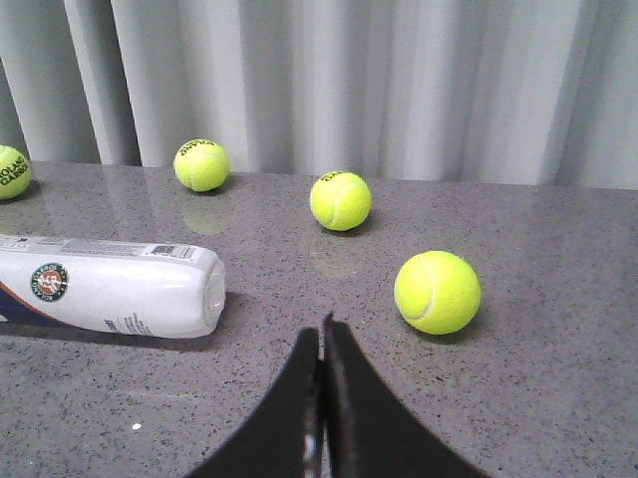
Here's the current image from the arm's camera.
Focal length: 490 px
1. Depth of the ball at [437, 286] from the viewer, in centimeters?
36.6 cm
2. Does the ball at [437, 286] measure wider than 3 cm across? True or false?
true
